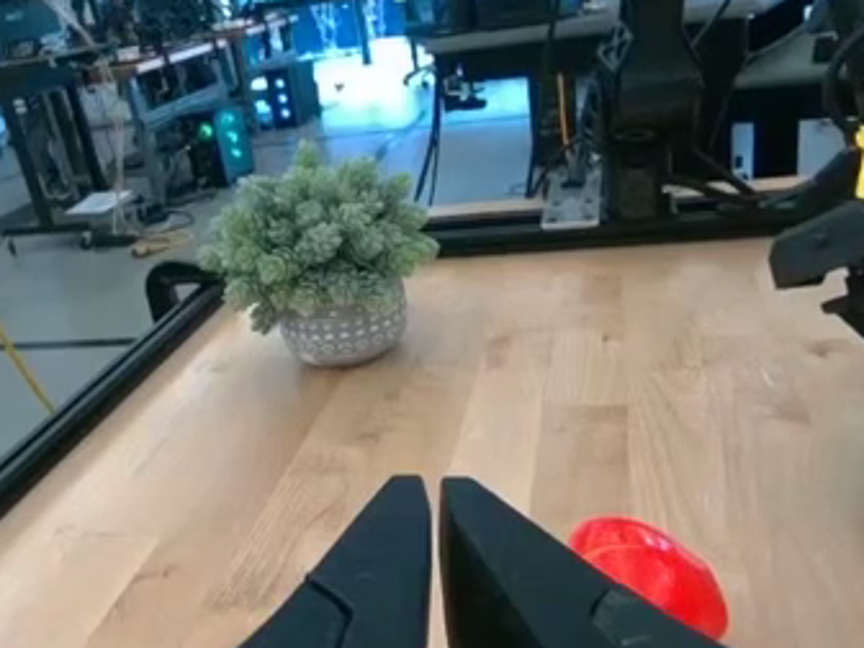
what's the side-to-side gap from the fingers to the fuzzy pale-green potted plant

left by 3.9 cm

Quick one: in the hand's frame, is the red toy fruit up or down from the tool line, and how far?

down by 10.8 cm

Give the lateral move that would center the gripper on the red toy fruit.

right by 8.6 cm

